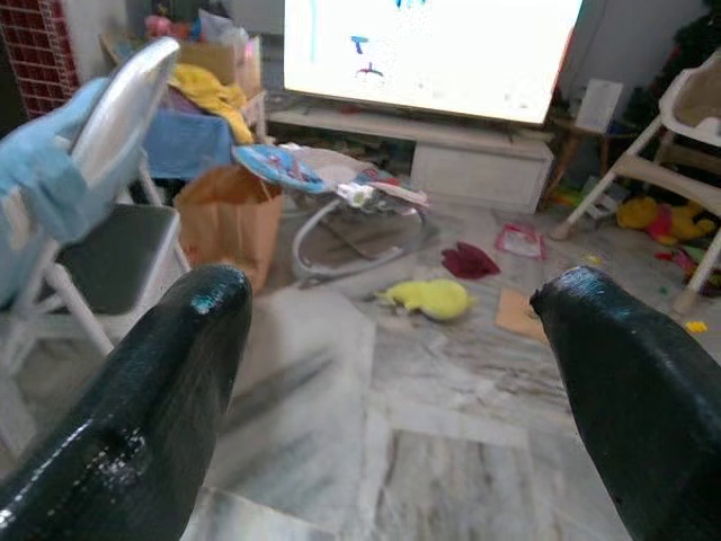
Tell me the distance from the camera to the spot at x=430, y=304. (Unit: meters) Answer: 1.35 meters.
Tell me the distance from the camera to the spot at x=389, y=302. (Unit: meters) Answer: 1.41 meters.
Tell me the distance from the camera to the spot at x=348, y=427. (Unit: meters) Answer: 1.03 meters.
